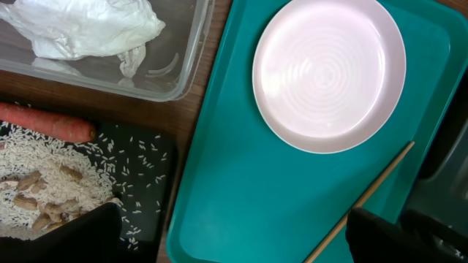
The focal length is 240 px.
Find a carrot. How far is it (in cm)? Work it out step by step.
Position in the image: (66, 128)
Edges: (43, 134), (49, 112)
Span in pixels = √((49 - 43)² + (134 - 112)²) = 23 px
True span ≈ 2.3 cm
Depth = focal length · true span / span in pixels = 240 · 2.3 / 23 = 24.0 cm
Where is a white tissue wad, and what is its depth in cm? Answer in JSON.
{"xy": [74, 29], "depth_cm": 21.8}
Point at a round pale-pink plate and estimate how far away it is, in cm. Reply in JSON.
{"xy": [329, 73], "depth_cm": 28.9}
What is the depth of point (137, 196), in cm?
29.4
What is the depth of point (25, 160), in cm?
26.8
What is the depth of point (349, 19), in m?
0.276
